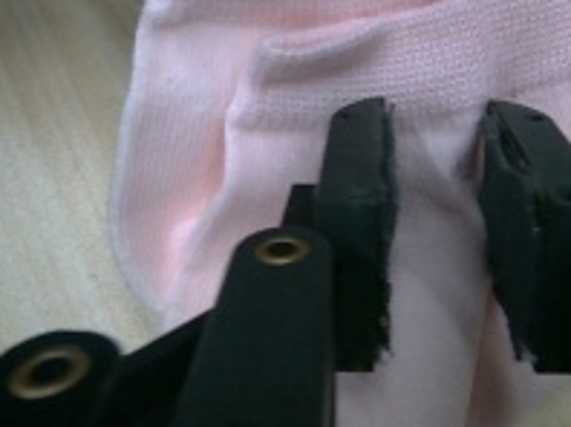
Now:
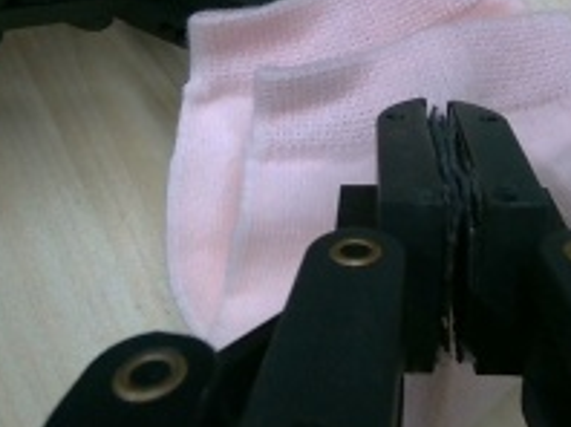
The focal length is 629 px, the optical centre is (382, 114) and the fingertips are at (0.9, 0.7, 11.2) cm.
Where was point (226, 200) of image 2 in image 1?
[199, 156]
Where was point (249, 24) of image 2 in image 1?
out of view
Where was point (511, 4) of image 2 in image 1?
out of view
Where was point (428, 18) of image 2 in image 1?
out of view
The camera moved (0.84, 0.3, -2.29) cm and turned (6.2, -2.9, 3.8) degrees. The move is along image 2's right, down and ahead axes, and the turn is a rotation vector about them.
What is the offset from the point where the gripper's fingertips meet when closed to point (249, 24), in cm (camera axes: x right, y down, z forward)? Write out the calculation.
In image 1: out of view, so can't triangulate
Depth by eye ≈ 12.3 cm
Right of the camera = (x − centre x) × depth ÷ focal length = (249 − 382) × 12.3 ÷ 629 = -2.6 cm
Down from the camera = (y − centre y) × depth ÷ focal length = (24 − 114) × 12.3 ÷ 629 = -1.8 cm
From the fingertips = (right, down, depth) − fingertips = (-2.6, -1.8, 12.3) − (0.9, 0.7, 11.2) = (-3.5, -2.5, 1.1) cm
If I closed now, would that point be between the fingertips? no
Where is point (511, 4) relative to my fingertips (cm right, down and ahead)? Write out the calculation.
In image 1: out of view, so can't triangulate
Depth by eye ≈ 12.7 cm
Right of the camera = (x − centre x) × depth ÷ focal length = (511 − 382) × 12.7 ÷ 629 = 2.6 cm
Down from the camera = (y − centre y) × depth ÷ focal length = (4 − 114) × 12.7 ÷ 629 = -2.2 cm
From the fingertips = (right, down, depth) − fingertips = (2.6, -2.2, 12.7) − (0.9, 0.7, 11.2) = (1.7, -2.9, 1.5) cm
If I closed now, would that point be between the fingertips? no
